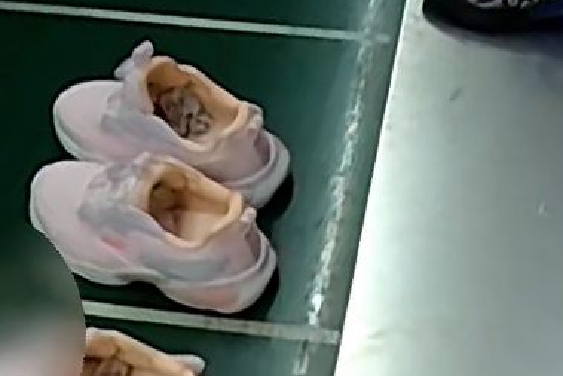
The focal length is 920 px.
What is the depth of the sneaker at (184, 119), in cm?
73.6
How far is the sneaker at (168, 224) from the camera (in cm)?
68.6
